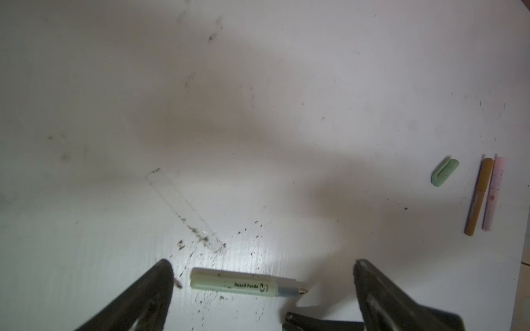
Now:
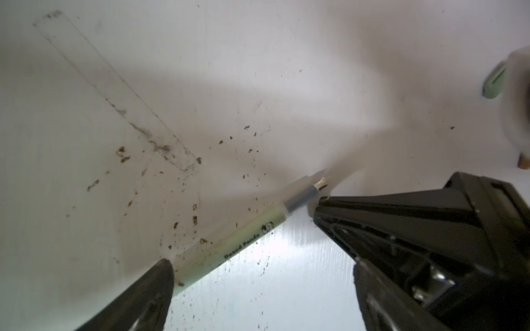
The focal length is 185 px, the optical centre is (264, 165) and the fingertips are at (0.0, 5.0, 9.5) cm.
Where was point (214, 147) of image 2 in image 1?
[235, 236]
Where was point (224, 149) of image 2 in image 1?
[240, 236]
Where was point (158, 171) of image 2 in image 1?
[199, 253]
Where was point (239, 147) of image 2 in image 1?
[250, 234]
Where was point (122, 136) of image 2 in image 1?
[182, 233]
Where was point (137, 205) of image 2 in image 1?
[185, 275]
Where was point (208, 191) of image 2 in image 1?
[228, 264]
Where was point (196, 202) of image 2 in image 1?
[220, 272]
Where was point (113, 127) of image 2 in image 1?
[177, 228]
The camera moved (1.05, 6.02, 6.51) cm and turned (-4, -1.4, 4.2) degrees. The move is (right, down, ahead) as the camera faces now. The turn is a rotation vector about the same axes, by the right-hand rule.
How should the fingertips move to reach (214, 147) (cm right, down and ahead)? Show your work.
Match in image 1: (235, 236)
Lens distortion: small, but non-square pixels can throw off triangulation
Depth: about 10.7 cm
Right of the camera = (x - centre x) * depth / focal length = (214 - 264) * 10.7 / 185 = -2.9 cm
Down from the camera = (y - centre y) * depth / focal length = (147 - 165) * 10.7 / 185 = -1.0 cm
Offset = (right, down, depth) - fingertips = (-2.9, -1.0, 10.7) - (0.0, 5.0, 9.5) = (-2.9, -6.0, 1.2) cm
Would closing now pinch that exact spot? no
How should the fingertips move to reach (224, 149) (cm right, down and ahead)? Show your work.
Match in image 1: (240, 236)
Lens distortion: small, but non-square pixels can throw off triangulation
Depth: about 10.9 cm
Right of the camera = (x - centre x) * depth / focal length = (224 - 264) * 10.9 / 185 = -2.4 cm
Down from the camera = (y - centre y) * depth / focal length = (149 - 165) * 10.9 / 185 = -0.9 cm
Offset = (right, down, depth) - fingertips = (-2.4, -0.9, 10.9) - (0.0, 5.0, 9.5) = (-2.4, -5.9, 1.4) cm
Would closing now pinch that exact spot? no
